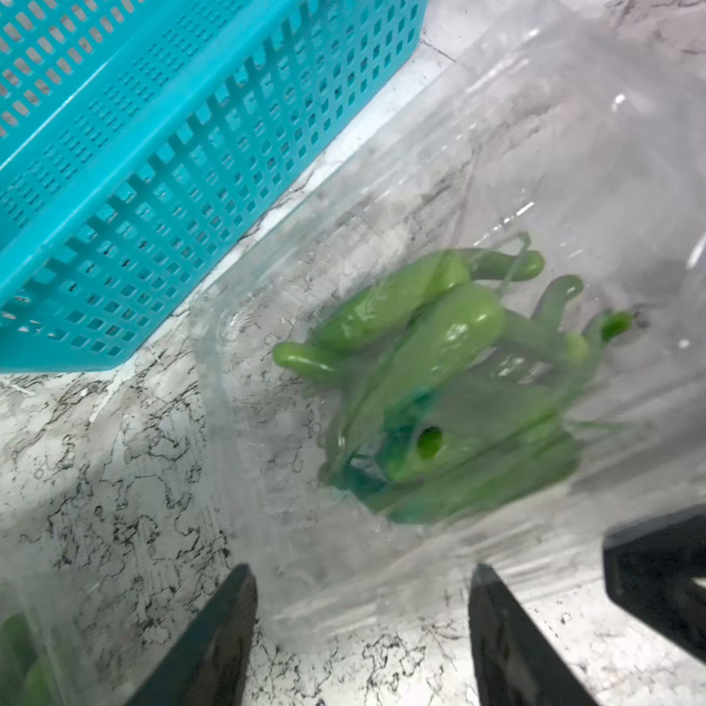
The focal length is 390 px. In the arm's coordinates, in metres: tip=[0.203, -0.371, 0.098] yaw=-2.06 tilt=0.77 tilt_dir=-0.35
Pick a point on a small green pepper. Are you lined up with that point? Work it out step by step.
Small green pepper: pixel (380, 310)
Going straight down, the gripper lands at: (375, 537)
Offset right in the picture: about 0.007 m
Offset up in the picture: about 0.082 m
Picture right, in the arm's axes = (cos(yaw), sin(yaw)) = (cos(-2.06), sin(-2.06)) = (-0.470, -0.883)
Picture up, in the arm's axes = (-sin(yaw), cos(yaw)) = (0.883, -0.470)
Move = offset right * picture right + offset up * picture up = 0.007 * (-0.470, -0.883) + 0.082 * (0.883, -0.470) = (0.069, -0.045) m
Goal = tip + move = (0.203, -0.371) + (0.069, -0.045) = (0.272, -0.416) m
Distance to move = sqrt(0.069^2 + (-0.045)^2) = 0.082 m
Lined up (within 0.02 m)? 0.082 >= 0.02, so no
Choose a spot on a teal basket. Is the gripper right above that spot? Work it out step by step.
Teal basket: pixel (31, 160)
Going straight down, the gripper lands at: (375, 537)
Offset right in the picture: about -0.245 m
Offset up in the picture: about 0.233 m
Picture right, in the arm's axes = (cos(yaw), sin(yaw)) = (cos(-2.06), sin(-2.06)) = (-0.470, -0.883)
Picture up, in the arm's axes = (-sin(yaw), cos(yaw)) = (0.883, -0.470)
Move = offset right * picture right + offset up * picture up = -0.245 * (-0.470, -0.883) + 0.233 * (0.883, -0.470) = (0.321, 0.107) m
Goal = tip + move = (0.203, -0.371) + (0.321, 0.107) = (0.524, -0.264) m
Distance to move = sqrt(0.321^2 + 0.107^2) = 0.338 m
Lined up (within 0.02 m)? 0.338 >= 0.02, so no
